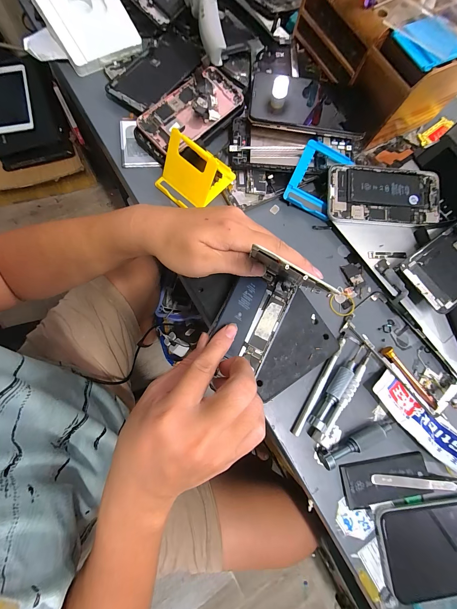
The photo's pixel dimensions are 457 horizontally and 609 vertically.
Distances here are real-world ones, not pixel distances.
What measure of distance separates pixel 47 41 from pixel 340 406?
60.1 cm

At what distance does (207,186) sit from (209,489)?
1.652 ft

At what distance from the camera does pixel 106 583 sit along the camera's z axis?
205 mm

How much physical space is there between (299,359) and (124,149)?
338mm

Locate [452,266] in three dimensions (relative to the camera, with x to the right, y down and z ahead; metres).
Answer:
(0.269, -0.046, 0.299)

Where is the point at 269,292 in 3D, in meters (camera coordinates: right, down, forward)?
(0.047, -0.014, 0.283)

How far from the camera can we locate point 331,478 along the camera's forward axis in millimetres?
263

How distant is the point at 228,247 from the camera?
22.3cm

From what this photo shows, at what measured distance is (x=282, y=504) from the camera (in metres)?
0.440

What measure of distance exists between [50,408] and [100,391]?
0.129 m

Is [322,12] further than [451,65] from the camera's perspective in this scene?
Yes

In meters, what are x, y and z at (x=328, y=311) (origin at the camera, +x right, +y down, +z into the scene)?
(0.120, 0.008, 0.296)

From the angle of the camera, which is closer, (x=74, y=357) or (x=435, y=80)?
(x=435, y=80)

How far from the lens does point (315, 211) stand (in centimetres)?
32.0

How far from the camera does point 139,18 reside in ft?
1.128

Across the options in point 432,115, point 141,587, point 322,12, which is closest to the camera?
point 141,587

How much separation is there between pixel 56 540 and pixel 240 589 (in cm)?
100.4

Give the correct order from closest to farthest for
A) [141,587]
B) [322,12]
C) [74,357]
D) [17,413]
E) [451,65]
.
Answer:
1. [141,587]
2. [17,413]
3. [451,65]
4. [322,12]
5. [74,357]

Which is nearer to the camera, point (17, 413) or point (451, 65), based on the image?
point (17, 413)

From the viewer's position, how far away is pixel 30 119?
841 millimetres

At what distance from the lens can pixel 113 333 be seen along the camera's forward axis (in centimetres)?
49.1

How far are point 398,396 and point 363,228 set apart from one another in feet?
0.672

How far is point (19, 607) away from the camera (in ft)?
0.517
